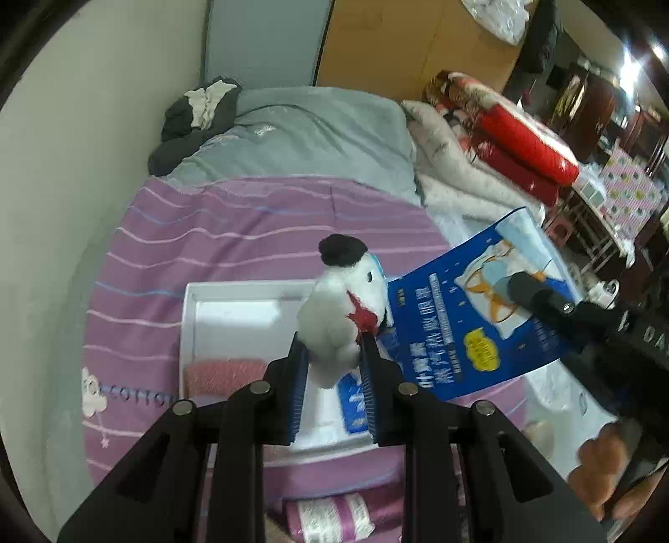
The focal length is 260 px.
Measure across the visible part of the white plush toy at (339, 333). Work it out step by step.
Actual size ≈ 8.1 cm
Edge pixels: (323, 388), (366, 247)
Apparent size = √((366 − 323)² + (388 − 247)²) = 147 px
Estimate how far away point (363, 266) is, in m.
0.136
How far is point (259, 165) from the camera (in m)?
0.461
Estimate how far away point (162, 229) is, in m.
0.301
